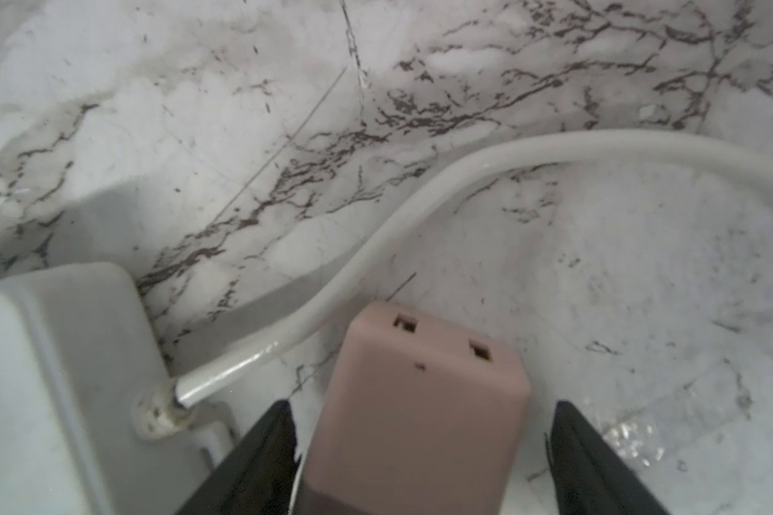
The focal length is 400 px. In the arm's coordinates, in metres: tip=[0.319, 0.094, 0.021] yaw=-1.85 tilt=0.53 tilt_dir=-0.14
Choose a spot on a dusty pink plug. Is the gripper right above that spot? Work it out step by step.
Dusty pink plug: pixel (428, 381)
Going straight down, the gripper lands at: (431, 429)
Gap right in the picture ≈ 0.000 m
Gap up in the picture ≈ 0.016 m
Picture right, in the arm's axes = (cos(yaw), sin(yaw)) = (cos(-1.85), sin(-1.85)) = (-0.276, -0.961)
Picture up, in the arm's axes = (-sin(yaw), cos(yaw)) = (0.961, -0.276)
Move = gap right × picture right + gap up × picture up = 0.000 × (-0.276, -0.961) + 0.016 × (0.961, -0.276) = (0.015, -0.004) m
New position = tip + move = (0.319, 0.094) + (0.015, -0.004) = (0.334, 0.090) m
Distance to move = √(0.015² + (-0.004)²) = 0.016 m
Lined up (within 0.02 m)? 0.016 < 0.02, so yes
